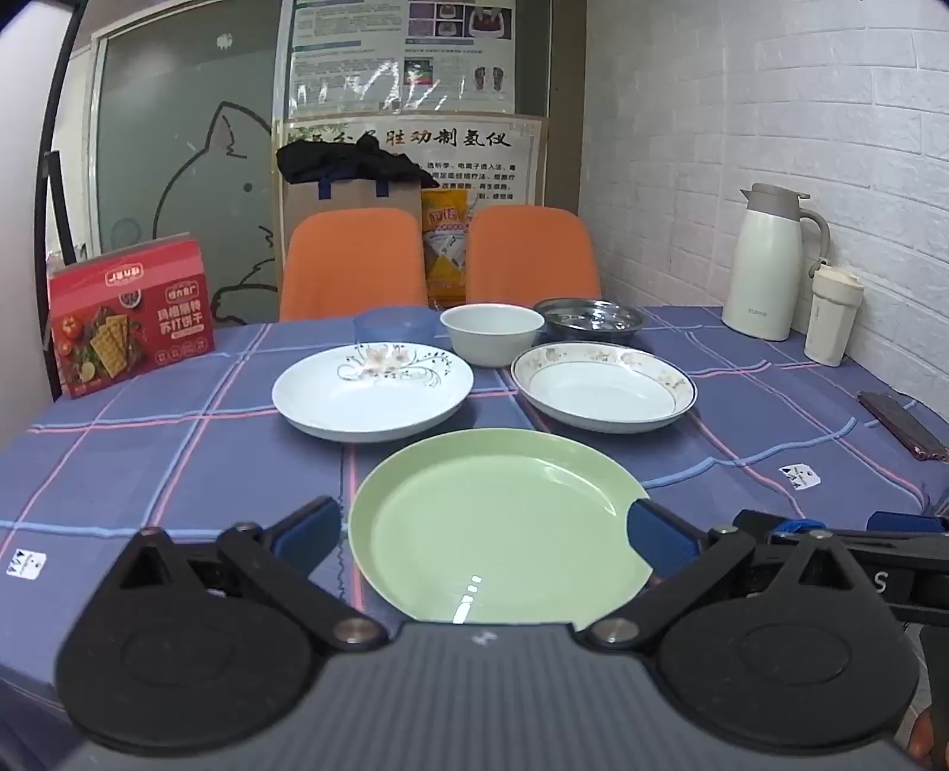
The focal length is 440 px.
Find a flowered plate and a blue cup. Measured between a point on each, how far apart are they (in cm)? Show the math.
Flowered plate: at (373, 392), depth ≈ 41.9 cm
Blue cup: at (423, 327), depth ≈ 48.1 cm
Difference in the image plane ≈ 8.1 cm
Depth difference = 48.1 - 41.9 = 6.2 cm
Total distance = sqrt(difference in the image plane^2 + depth difference^2) = sqrt(8.1^2 + 6.2^2) = 10.2 cm
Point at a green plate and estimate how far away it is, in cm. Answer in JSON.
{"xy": [482, 525], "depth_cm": 26.5}
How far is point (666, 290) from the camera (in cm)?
108.1
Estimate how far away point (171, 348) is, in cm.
46.7
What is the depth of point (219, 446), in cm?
32.3
